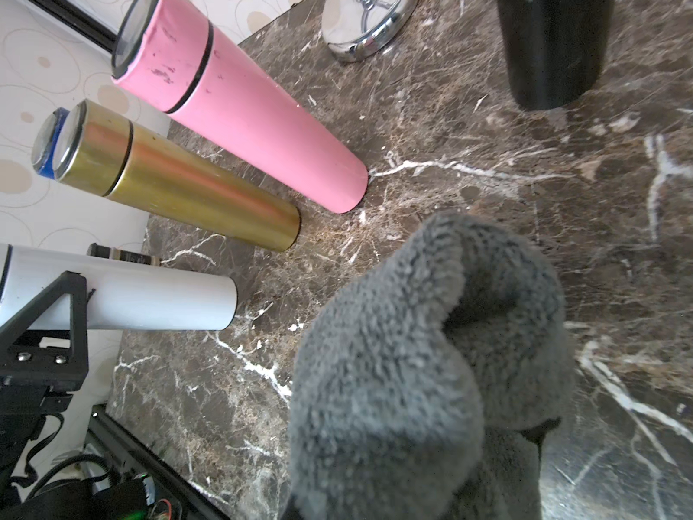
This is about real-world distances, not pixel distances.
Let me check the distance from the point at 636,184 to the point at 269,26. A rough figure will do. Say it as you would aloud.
fifty-nine centimetres
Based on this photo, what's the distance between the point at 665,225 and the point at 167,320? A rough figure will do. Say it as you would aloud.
forty-three centimetres
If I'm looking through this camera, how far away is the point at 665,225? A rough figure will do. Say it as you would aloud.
eighteen centimetres
